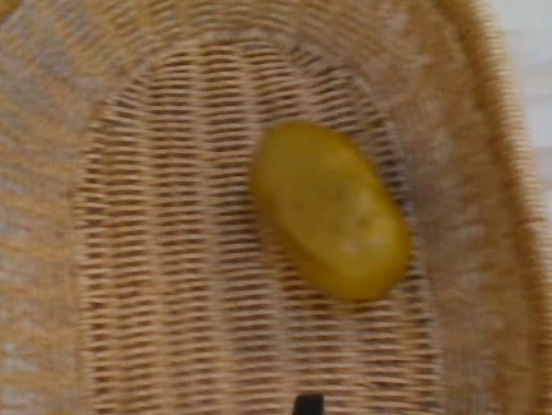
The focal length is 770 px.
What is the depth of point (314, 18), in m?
0.409
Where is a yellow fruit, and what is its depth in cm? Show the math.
Pixel: (339, 224)
Endpoints: (277, 124), (383, 293)
Size in pixels = sqrt((383 - 277)**2 + (293 - 124)**2) = 199 px
Physical size ~ 9.1 cm
Distance = focal length * physical size / size in pixels = 770 * 9.1 / 199 = 35.2 cm
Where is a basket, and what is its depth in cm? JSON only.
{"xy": [135, 332], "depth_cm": 37.6}
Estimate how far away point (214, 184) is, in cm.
39.5
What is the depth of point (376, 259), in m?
0.324
